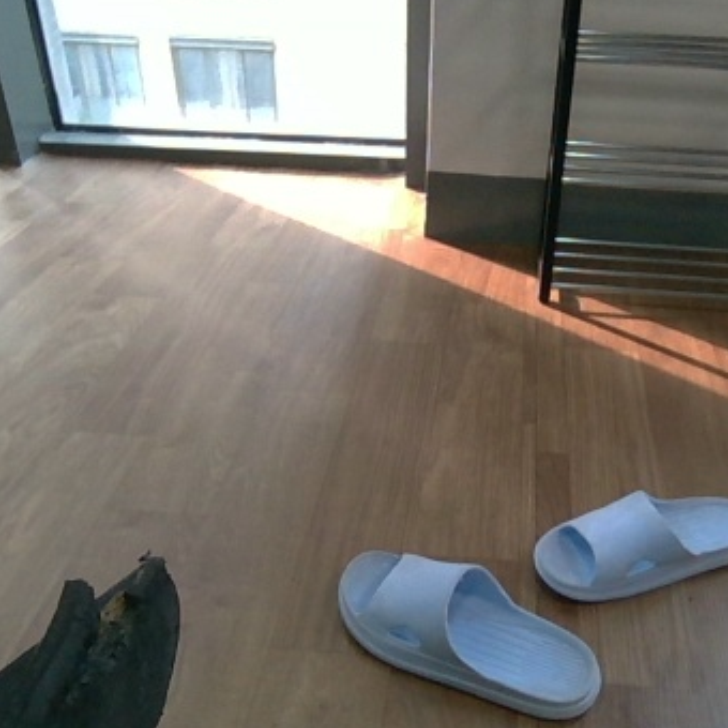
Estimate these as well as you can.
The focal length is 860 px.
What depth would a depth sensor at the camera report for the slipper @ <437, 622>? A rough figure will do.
approx. 28 inches

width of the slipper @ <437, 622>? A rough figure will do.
approx. 4 inches

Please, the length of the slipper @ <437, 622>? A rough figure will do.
approx. 10 inches

